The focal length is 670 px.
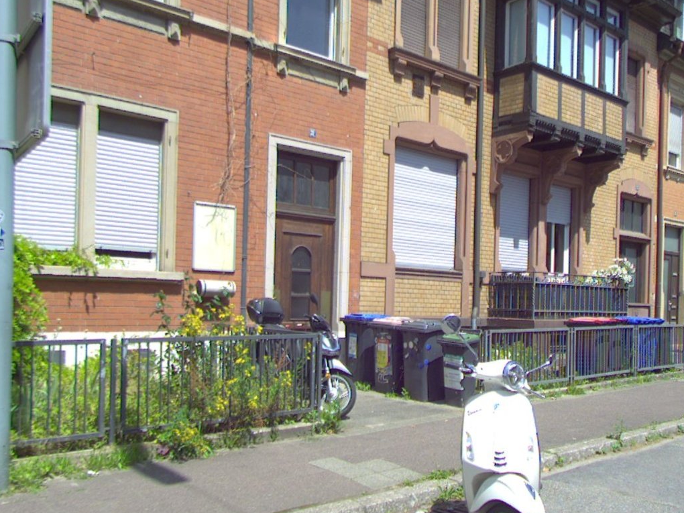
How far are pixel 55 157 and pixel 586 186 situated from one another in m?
11.2

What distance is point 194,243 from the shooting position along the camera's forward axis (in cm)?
891

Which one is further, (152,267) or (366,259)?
(366,259)

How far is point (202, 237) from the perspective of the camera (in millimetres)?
8991

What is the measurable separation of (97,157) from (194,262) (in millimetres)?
1713

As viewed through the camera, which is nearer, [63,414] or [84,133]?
[63,414]

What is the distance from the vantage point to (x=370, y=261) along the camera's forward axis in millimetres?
10912

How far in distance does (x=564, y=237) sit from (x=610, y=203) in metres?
1.54

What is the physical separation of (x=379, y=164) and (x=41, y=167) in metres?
5.23

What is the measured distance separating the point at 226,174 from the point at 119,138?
144 centimetres

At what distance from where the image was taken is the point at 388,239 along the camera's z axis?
11.2 meters

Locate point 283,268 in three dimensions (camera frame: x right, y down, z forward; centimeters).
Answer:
(-87, 18, 1012)

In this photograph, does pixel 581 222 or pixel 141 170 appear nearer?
pixel 141 170

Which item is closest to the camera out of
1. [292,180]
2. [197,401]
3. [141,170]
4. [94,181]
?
[197,401]

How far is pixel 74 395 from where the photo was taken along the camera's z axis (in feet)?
18.3

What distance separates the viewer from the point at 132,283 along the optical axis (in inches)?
329

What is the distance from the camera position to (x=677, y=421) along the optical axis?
808 cm

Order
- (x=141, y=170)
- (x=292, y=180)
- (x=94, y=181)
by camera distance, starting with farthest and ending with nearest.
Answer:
1. (x=292, y=180)
2. (x=141, y=170)
3. (x=94, y=181)

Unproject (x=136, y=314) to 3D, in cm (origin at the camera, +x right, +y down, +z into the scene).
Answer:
(-256, 70, 833)

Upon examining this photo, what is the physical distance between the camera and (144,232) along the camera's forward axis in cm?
863

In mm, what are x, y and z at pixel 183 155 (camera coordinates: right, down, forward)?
(-2069, -1258, 8866)

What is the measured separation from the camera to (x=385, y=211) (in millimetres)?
11182

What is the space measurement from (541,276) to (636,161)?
15.6 ft
